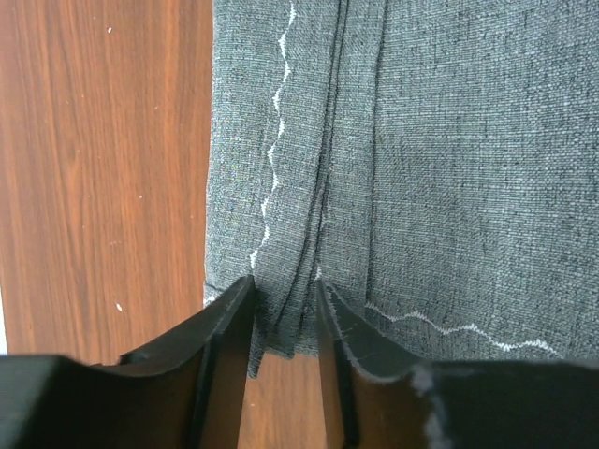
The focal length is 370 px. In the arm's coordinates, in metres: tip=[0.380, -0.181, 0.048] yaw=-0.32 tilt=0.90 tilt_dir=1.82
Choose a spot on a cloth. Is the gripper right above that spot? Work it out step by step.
Cloth: pixel (404, 152)
Going straight down, the gripper lands at: (286, 287)
Gap right in the picture ≈ 0.040 m
Gap up in the picture ≈ 0.054 m
Picture right, in the arm's axes = (cos(yaw), sin(yaw)) = (cos(-0.32), sin(-0.32)) = (0.949, -0.315)
Picture up, in the arm's axes = (-sin(yaw), cos(yaw)) = (0.315, 0.949)
Move = gap right · picture right + gap up · picture up = 0.040 · (0.949, -0.315) + 0.054 · (0.315, 0.949) = (0.055, 0.039) m
Target = tip + move = (0.380, -0.181) + (0.055, 0.039) = (0.435, -0.142) m
Length of the move = √(0.055² + 0.039²) = 0.067 m
Lined up (within 0.02 m)? 0.067 ≥ 0.02, so no
